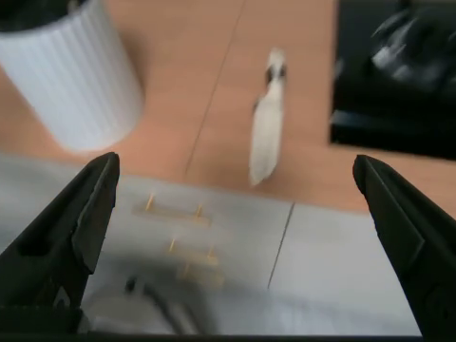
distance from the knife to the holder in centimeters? ~26.3 cm
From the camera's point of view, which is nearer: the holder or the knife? The holder is the nearer one.
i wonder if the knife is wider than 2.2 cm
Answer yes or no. Yes
